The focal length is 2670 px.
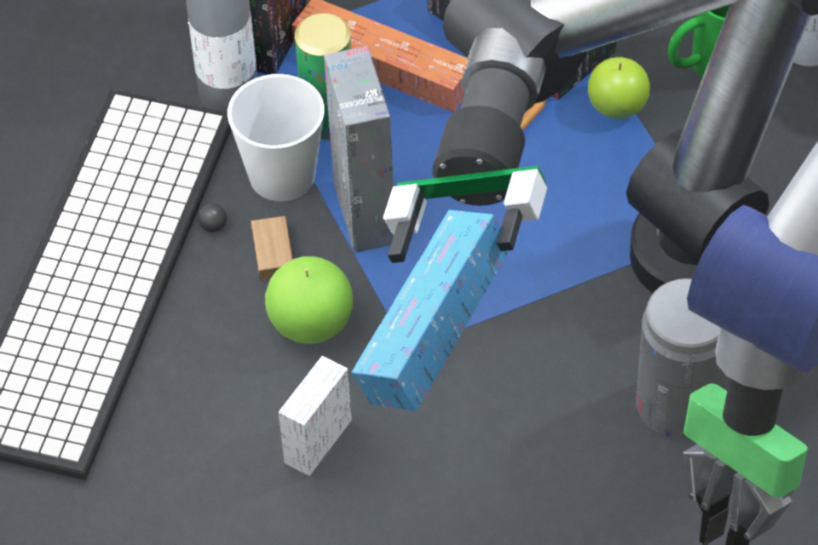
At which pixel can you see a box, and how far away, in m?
(430,311), 2.134 m

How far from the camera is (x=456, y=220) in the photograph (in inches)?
86.49

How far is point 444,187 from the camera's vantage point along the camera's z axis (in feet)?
7.419

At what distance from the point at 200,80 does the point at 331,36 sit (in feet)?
0.550

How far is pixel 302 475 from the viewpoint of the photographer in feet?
7.865

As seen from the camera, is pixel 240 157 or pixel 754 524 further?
pixel 240 157

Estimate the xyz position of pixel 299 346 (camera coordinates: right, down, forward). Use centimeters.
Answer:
(-10.2, 6.8, 248.2)

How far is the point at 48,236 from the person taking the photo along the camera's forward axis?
2.548 m

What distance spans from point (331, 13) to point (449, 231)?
0.548 m

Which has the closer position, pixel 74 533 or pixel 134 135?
pixel 74 533

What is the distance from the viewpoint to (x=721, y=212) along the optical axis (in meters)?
2.397

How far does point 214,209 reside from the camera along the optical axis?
2546 mm

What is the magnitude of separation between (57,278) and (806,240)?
81.7 cm

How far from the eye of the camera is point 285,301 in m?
2.433

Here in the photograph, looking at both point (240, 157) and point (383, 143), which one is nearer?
point (383, 143)

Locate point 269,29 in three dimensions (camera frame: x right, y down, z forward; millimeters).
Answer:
(-137, -239, 2620)

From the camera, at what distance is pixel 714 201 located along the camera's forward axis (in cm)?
240.2

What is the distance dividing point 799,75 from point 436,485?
1.967 feet
